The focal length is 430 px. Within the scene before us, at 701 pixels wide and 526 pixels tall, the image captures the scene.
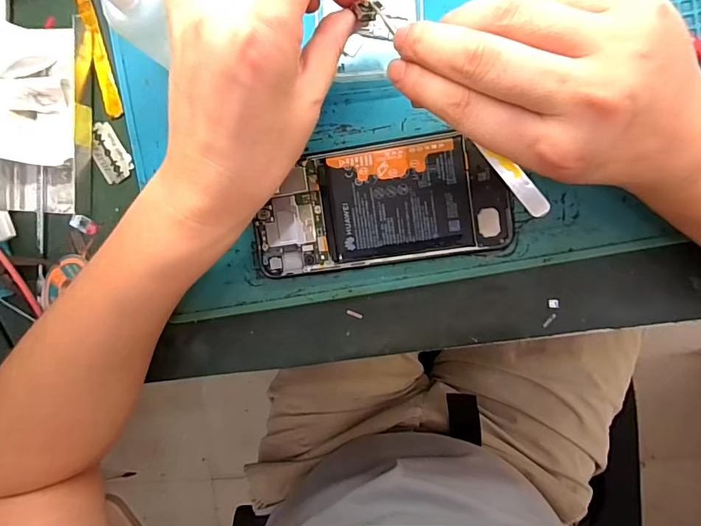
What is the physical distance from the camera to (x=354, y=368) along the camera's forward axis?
0.505 m

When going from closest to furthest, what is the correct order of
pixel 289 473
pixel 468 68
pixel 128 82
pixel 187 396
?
pixel 468 68, pixel 128 82, pixel 289 473, pixel 187 396

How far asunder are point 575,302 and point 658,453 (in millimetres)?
998

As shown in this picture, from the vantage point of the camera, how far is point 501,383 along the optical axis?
52.3cm

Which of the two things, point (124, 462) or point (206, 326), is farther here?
point (124, 462)

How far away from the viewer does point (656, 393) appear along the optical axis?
38.94 inches

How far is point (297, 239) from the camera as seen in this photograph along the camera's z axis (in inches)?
10.76

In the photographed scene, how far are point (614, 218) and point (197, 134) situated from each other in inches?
9.31

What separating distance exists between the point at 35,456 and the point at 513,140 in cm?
29.3

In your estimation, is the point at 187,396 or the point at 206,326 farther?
the point at 187,396

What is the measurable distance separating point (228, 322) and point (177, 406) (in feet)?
3.059

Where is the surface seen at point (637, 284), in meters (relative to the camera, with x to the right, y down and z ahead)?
(0.170, 0.012, 0.262)

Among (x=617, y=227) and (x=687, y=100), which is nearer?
(x=687, y=100)

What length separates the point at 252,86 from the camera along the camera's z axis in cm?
17.4

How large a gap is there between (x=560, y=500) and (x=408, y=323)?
0.320m

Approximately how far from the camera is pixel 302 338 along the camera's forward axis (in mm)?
287

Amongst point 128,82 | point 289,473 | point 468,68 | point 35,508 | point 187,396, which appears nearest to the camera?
point 468,68

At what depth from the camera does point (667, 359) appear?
974 millimetres

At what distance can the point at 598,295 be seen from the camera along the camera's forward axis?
0.869 feet

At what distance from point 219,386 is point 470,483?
0.861 meters

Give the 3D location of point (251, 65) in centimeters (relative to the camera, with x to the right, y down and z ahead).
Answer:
(-3.9, -7.8, 16.9)

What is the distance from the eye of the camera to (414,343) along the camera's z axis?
11.02 inches

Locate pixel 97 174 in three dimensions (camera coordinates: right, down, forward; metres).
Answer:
(-0.177, -0.061, 0.294)
